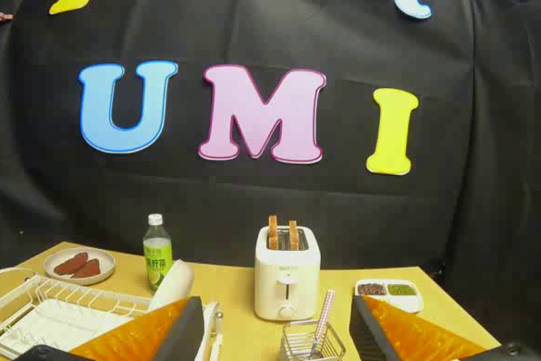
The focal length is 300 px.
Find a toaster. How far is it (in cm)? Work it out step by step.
Pixel: (287, 270)
Endpoints: (254, 268), (320, 271)
Size in pixels = √((320 − 254)² + (271 − 268)²) = 66 px
True size ≈ 11.7 cm
Depth = focal length × true size / size in pixels = 300 × 11.7 / 66 = 53.2 cm
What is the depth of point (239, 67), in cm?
80.9
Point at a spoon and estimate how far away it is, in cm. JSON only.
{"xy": [322, 321], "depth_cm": 39.1}
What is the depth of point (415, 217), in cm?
96.5
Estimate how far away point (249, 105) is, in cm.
82.6
